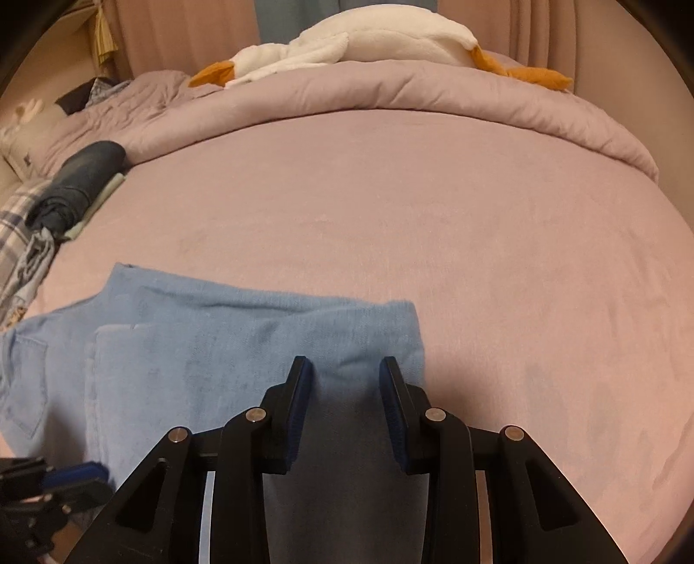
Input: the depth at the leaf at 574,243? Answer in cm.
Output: not found
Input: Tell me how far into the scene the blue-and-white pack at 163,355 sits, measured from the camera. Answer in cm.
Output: no blue-and-white pack in view
